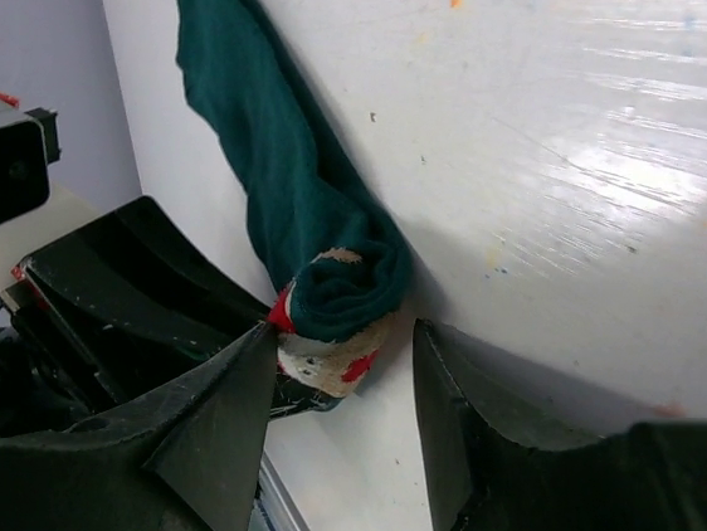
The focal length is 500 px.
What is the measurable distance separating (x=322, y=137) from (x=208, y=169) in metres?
0.168

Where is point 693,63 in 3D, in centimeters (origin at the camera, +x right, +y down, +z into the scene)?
(4.9, -2.9, 7.1)

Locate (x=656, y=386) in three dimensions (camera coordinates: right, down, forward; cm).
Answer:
(5.5, 2.2, 8.8)

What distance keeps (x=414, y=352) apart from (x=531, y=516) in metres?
0.090

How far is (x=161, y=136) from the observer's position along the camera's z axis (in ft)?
1.395

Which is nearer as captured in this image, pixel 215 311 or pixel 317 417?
pixel 215 311

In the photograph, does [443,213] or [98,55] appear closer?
[443,213]

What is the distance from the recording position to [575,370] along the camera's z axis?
0.103 metres

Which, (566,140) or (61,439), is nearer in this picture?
(61,439)

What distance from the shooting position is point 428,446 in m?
0.110

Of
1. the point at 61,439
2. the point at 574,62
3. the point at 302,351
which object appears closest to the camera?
the point at 61,439

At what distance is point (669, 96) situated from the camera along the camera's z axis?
7.4 cm

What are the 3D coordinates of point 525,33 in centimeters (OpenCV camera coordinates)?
(3.3, -4.4, 9.4)

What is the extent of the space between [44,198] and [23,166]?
0.019 m

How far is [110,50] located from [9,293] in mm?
472

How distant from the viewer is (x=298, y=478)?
318 mm

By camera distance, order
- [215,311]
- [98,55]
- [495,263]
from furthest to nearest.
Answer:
[98,55], [215,311], [495,263]

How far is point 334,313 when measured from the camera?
141 mm

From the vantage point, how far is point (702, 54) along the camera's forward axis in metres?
0.069

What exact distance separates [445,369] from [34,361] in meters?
0.219

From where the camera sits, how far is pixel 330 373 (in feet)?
0.501

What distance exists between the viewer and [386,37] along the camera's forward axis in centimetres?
13.0
